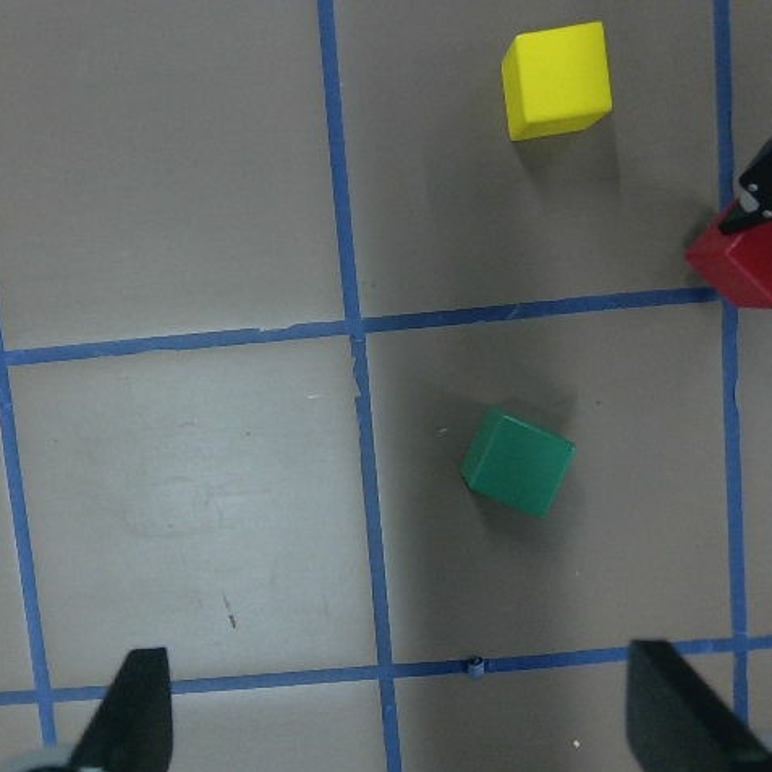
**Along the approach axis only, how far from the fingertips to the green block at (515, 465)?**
Approx. 287 mm.

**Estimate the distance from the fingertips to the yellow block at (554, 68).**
Approx. 372 mm.

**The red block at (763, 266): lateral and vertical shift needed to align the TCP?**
Right 231 mm, then up 98 mm.

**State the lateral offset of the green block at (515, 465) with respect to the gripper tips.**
Right 93 mm.

